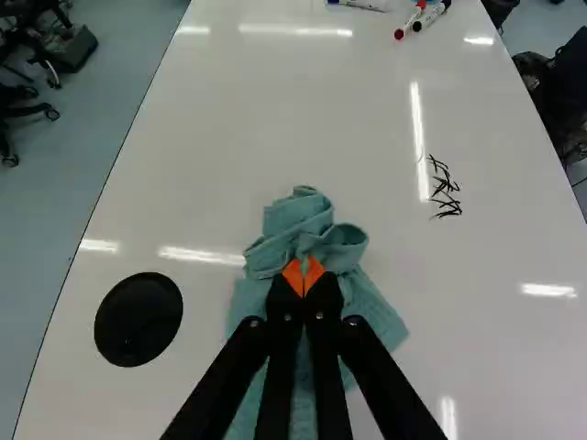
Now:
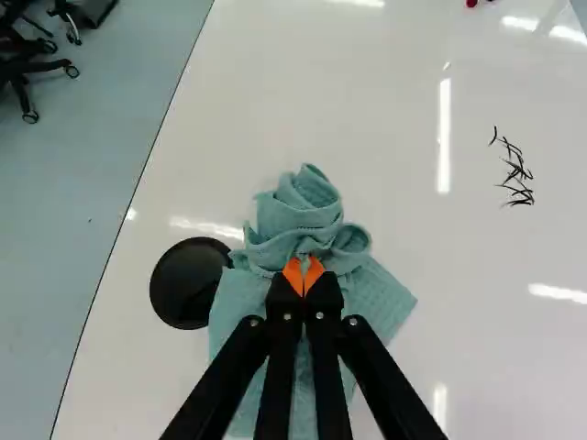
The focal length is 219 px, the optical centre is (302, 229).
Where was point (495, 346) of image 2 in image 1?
[433, 357]
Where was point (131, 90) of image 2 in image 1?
[111, 128]
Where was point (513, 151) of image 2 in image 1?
[439, 167]
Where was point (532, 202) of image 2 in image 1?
[460, 212]
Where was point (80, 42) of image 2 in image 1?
[60, 86]
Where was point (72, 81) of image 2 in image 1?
[53, 123]
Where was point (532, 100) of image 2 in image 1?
[457, 118]
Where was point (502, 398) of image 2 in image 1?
[443, 410]
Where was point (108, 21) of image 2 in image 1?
[87, 65]
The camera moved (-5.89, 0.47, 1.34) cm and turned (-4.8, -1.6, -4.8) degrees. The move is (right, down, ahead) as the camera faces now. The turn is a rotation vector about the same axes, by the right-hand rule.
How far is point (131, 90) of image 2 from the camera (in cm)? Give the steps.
Match in image 1: (111, 128)
Lens distortion: small
Without the rotation = (111, 128) rotated by (4.8, 1.6, 4.8) degrees = (123, 91)
Disparity in x = 123 − 131 = -8 px, too small to triangulate
Estimated depth ≈ 126.6 cm
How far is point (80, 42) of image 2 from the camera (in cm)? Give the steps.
Match in image 1: (60, 86)
Lens distortion: too large to triangulate
Estimated depth ≈ 140.0 cm
